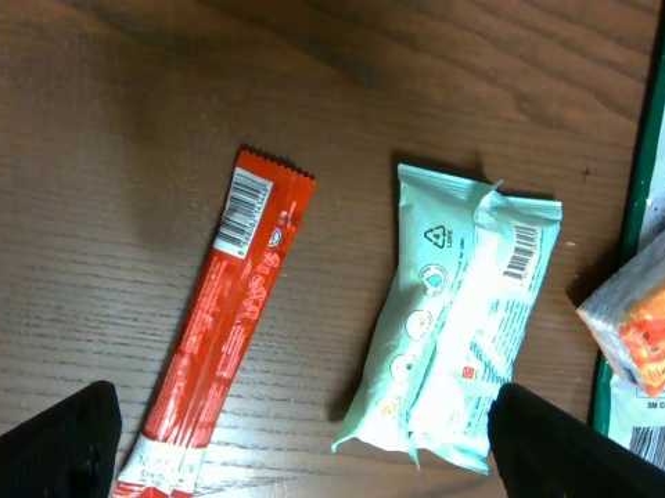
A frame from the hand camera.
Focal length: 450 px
Operator: Which way would a fan aimed from the pale green pack located at (478, 235) at the red stick pack located at (272, 188) push the air, left or right as seen by the camera?
Robot: Left.
Operator: Along the image's horizontal, which way should someone push the red stick pack located at (272, 188) to move it toward the pale green pack located at (478, 235), right or left?
Robot: Right.
